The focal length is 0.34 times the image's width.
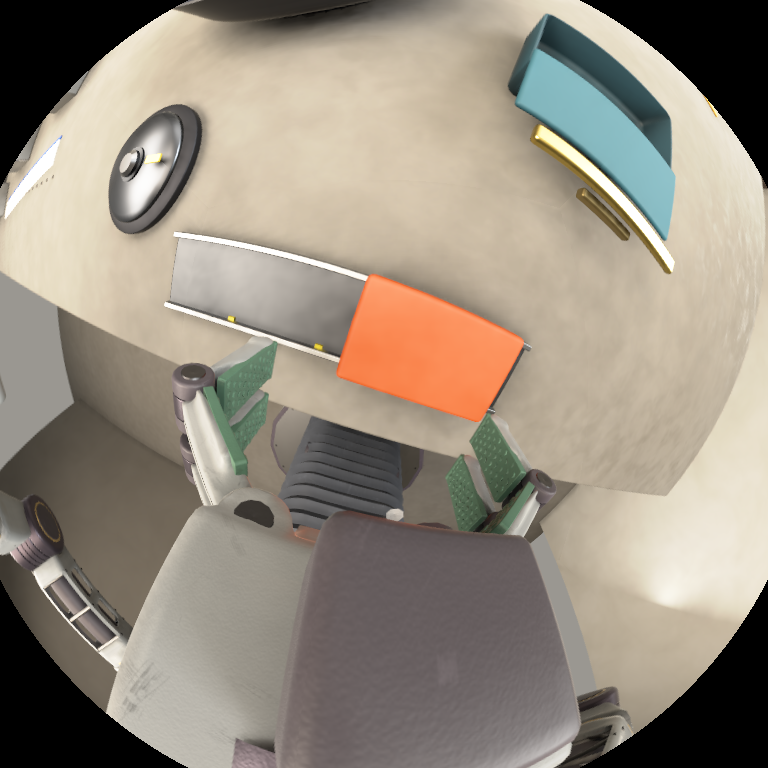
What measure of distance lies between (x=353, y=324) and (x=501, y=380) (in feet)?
0.374

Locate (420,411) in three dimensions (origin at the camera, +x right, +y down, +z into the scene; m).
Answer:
(0.032, 0.024, 0.227)

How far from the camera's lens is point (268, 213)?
0.505ft

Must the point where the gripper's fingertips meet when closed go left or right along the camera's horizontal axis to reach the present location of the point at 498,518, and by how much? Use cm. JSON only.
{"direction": "right", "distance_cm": 4.5}

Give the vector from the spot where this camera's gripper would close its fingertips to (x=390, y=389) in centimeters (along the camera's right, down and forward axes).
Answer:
(1.1, -1.5, 5.0)

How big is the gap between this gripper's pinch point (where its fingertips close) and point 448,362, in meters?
0.073

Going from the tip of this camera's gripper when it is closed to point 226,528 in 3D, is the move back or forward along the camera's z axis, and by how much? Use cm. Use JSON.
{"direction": "back", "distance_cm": 10.0}

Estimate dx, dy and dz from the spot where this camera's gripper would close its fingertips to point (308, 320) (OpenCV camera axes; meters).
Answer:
(-0.051, -0.067, 0.054)

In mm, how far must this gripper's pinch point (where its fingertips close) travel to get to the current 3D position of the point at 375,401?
89

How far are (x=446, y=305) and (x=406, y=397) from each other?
0.233ft

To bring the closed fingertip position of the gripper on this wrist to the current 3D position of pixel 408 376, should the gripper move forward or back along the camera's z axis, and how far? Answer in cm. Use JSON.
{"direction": "forward", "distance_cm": 4.5}

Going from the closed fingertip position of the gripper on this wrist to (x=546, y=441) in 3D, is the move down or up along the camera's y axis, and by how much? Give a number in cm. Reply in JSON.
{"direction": "down", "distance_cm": 4.5}

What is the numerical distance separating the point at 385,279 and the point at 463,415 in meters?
0.115

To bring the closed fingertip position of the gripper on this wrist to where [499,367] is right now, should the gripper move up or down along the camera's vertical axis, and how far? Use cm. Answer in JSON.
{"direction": "up", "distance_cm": 3.0}

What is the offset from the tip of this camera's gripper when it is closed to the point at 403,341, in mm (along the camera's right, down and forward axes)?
(19, -46, 34)

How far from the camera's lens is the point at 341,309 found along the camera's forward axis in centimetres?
18.5

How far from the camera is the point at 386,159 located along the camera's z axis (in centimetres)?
13.7

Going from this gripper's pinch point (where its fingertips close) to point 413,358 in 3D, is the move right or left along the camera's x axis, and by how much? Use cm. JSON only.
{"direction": "right", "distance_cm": 2.6}

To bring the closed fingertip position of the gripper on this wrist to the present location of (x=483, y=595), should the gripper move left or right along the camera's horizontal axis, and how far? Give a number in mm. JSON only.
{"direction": "right", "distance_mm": 17}

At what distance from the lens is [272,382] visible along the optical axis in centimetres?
21.7
